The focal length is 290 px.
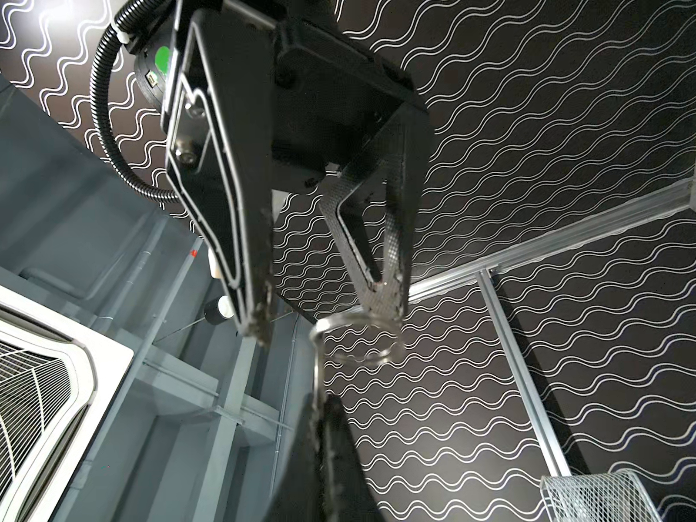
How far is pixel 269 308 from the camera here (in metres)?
0.08

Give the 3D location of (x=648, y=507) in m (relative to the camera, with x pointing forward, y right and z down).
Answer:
(0.397, 0.355, 0.273)

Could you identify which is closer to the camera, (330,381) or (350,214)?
(350,214)

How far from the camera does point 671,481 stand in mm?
496

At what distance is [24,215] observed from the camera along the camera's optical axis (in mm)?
1575

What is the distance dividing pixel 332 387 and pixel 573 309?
0.62 metres

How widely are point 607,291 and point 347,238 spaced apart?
754mm

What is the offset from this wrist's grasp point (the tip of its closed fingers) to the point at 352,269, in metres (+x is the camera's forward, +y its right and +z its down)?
(0.036, 0.010, -0.042)

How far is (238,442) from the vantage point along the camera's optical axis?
2.18 m

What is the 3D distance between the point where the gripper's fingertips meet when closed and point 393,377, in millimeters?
748

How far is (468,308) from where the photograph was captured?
79.5 cm

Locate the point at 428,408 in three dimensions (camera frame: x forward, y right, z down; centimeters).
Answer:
(71.1, 18.2, 31.6)

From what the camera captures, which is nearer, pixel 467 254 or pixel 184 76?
pixel 184 76

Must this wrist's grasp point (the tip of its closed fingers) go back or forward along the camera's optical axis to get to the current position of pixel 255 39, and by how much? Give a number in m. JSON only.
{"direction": "back", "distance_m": 0.020}

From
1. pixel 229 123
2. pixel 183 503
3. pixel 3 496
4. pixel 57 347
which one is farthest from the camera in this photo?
pixel 183 503

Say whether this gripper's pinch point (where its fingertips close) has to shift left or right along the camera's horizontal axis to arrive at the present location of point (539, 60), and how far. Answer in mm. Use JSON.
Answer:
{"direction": "right", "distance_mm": 313}

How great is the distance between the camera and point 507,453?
59.7cm

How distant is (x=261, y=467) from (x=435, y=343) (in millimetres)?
1941

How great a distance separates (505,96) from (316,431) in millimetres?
600

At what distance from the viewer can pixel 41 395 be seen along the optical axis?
0.91 m

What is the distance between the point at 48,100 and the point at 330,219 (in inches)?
25.35

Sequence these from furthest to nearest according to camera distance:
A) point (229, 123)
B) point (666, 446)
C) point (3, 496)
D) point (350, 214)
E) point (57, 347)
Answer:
point (57, 347)
point (3, 496)
point (666, 446)
point (350, 214)
point (229, 123)

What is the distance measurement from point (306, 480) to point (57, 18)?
2.154ft

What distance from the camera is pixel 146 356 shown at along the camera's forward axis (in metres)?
1.62

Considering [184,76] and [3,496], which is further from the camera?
[3,496]

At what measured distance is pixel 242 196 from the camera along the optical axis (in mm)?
73

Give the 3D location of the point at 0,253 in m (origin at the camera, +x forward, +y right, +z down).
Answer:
(1.438, -1.891, -0.033)
